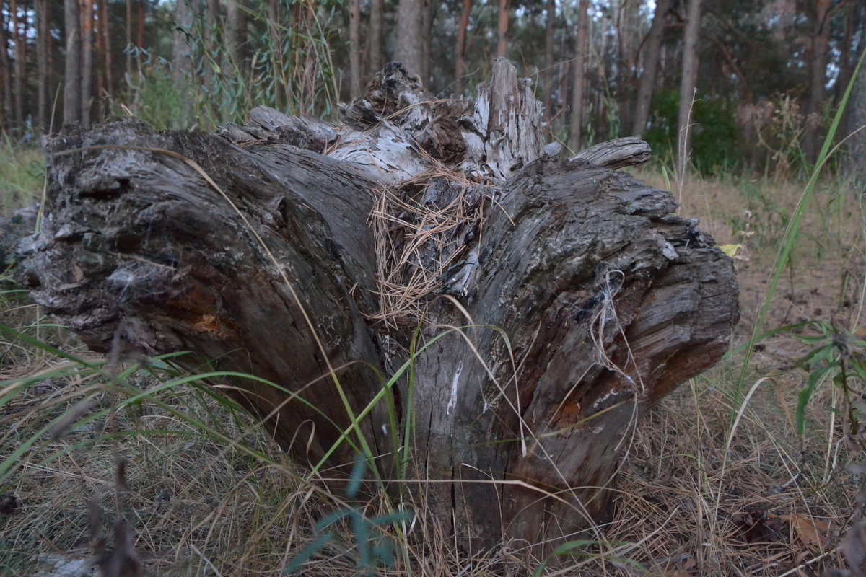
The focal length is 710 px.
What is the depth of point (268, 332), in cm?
71.5
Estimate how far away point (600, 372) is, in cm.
71.9
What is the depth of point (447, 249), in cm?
81.4
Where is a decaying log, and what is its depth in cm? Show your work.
Location: (320, 284)
Edge pixels: (50, 206), (710, 361)
Size in the image = √((710 − 50)² + (361 − 206)²) = 678 px
Actual size ≈ 70.0 cm
Distance from the camera = focal length × actual size ÷ size in the image = 710 × 70.0 ÷ 678 = 73.3 cm
